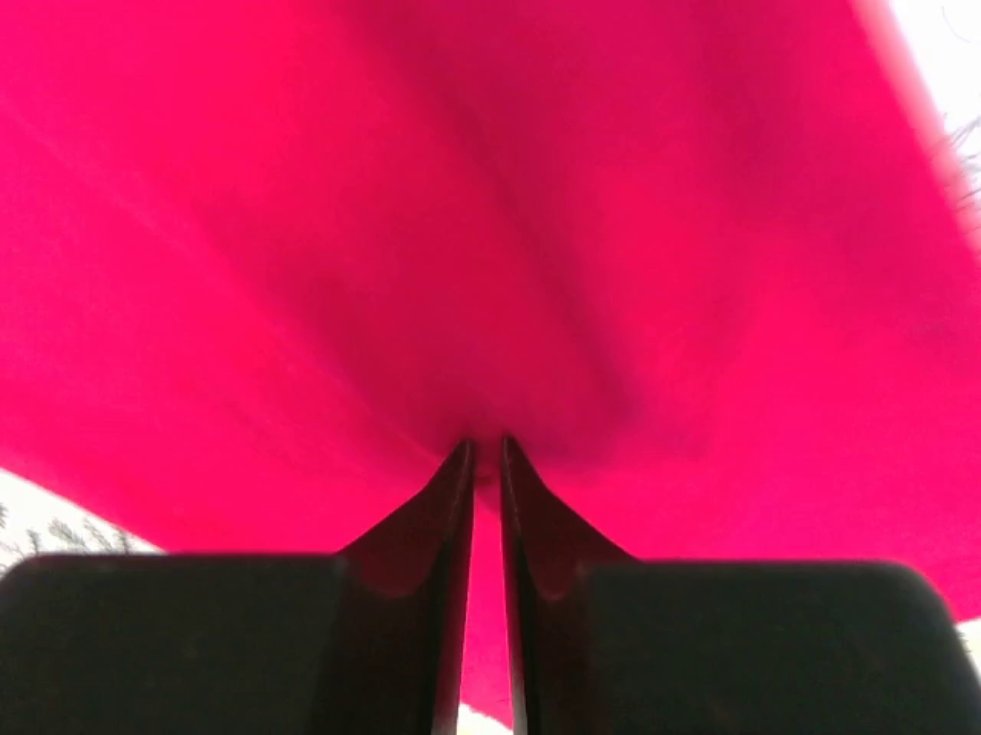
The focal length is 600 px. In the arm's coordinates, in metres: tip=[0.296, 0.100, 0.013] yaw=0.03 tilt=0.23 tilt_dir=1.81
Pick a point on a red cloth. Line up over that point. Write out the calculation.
Red cloth: pixel (322, 241)
Going straight down, the gripper lands at: (485, 448)
Error right in the picture ≈ -0.031 m
Error up in the picture ≈ 0.055 m
Picture right, in the arm's axes = (cos(yaw), sin(yaw)) = (cos(0.03), sin(0.03)) = (1.000, 0.030)
Picture up, in the arm's axes = (-sin(yaw), cos(yaw)) = (-0.030, 1.000)
Move = error right × picture right + error up × picture up = -0.031 × (1.000, 0.030) + 0.055 × (-0.030, 1.000) = (-0.033, 0.054) m
Target = tip + move = (0.296, 0.100) + (-0.033, 0.054) = (0.263, 0.154) m
Length of the move = √((-0.033)² + 0.054²) = 0.063 m
Lined up before moving (within 0.02 m)? 0.063 ≥ 0.02, so no
